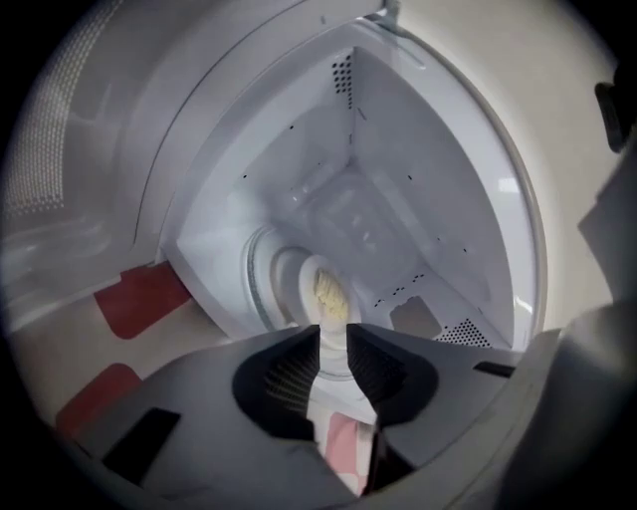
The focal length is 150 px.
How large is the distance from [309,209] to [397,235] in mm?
196

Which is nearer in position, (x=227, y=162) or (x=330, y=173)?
(x=227, y=162)

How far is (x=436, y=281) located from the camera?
25.0 centimetres

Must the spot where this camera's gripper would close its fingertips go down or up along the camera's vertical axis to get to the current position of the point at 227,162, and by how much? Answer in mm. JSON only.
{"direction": "up", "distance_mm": 105}

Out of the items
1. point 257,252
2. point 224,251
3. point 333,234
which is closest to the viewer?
point 224,251

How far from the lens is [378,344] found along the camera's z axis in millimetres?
71

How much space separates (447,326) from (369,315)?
6.78 inches

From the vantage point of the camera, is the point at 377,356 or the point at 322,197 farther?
the point at 322,197

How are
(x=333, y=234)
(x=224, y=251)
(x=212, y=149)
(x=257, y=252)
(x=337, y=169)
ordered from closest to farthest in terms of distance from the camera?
(x=212, y=149), (x=224, y=251), (x=257, y=252), (x=337, y=169), (x=333, y=234)

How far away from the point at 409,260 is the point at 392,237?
6.9 centimetres

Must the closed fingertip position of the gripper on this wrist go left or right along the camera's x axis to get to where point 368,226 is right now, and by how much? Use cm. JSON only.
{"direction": "right", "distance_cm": 8.6}

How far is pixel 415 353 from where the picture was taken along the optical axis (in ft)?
0.183

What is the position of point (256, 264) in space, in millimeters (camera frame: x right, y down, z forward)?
(-66, 12, 139)

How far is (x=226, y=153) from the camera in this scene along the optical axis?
0.064 meters

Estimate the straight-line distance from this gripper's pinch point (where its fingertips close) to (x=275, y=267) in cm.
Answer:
9.0

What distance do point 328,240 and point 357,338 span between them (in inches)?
9.90

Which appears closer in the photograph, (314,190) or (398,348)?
(398,348)

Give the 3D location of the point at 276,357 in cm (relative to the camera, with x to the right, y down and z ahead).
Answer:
(-2.3, 5.0, 6.1)

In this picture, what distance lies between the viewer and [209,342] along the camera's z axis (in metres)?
0.099

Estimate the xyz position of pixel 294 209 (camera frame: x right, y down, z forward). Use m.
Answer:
(-0.059, -0.084, 0.285)

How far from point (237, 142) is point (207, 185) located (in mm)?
32

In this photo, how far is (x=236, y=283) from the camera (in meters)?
0.114

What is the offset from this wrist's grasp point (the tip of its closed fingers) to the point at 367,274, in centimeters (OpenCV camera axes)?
(9.3, -0.3, 22.6)

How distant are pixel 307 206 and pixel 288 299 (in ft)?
0.695

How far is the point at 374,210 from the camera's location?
0.293 metres

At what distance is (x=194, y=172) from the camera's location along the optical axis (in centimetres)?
6.1

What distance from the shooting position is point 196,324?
0.099 metres
